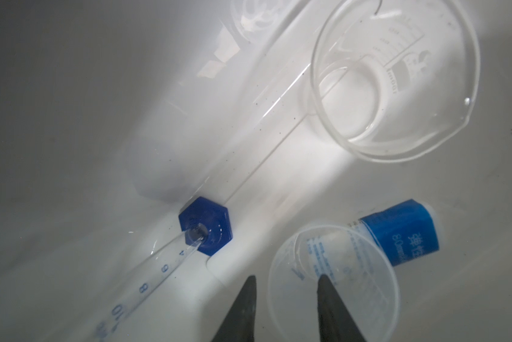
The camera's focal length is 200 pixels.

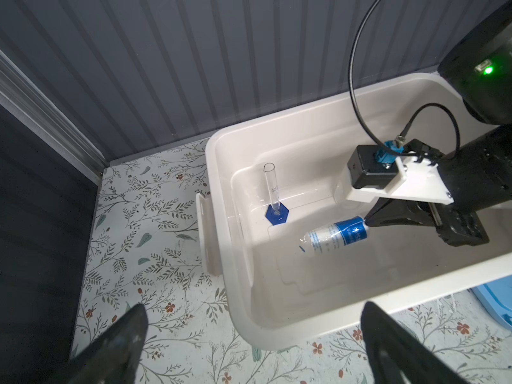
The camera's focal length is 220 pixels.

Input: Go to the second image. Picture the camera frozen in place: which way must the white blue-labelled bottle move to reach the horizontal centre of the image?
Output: left
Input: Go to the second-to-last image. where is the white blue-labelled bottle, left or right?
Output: right
